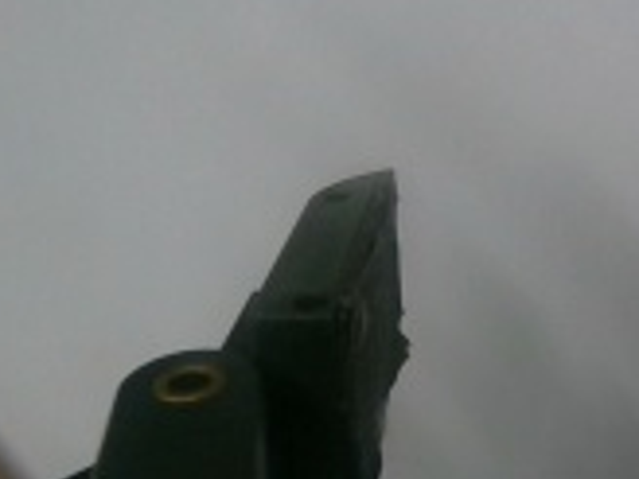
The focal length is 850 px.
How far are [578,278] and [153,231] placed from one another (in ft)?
0.31

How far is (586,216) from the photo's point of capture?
0.18 meters

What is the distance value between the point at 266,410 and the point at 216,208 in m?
0.13

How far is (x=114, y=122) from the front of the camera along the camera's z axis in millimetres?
210

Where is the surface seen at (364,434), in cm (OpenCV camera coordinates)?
(0.4, 1.8, 8.1)

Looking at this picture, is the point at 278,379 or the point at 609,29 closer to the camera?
the point at 278,379

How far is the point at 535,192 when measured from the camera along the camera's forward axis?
0.613ft

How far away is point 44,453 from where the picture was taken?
179 millimetres

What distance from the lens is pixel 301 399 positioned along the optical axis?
0.08 metres

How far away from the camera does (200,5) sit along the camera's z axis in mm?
222

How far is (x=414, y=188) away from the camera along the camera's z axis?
0.19 meters

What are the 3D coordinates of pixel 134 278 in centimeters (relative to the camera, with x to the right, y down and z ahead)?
(-3.9, 0.8, 19.2)

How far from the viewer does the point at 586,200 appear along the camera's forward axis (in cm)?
18.4

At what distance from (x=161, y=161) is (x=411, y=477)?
9.2cm

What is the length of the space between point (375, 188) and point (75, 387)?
0.342ft

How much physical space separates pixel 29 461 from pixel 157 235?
0.05 meters

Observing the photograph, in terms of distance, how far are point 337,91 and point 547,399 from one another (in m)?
0.09

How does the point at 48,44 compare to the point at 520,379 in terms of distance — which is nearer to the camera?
the point at 520,379

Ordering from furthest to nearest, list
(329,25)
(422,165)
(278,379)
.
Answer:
(329,25), (422,165), (278,379)

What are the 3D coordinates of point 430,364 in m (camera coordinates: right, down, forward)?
(0.023, 0.026, 0.174)

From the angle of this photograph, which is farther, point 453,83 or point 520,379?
point 453,83

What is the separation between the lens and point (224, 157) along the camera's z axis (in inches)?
7.94

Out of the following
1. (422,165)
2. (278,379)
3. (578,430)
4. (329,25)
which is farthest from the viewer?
(329,25)
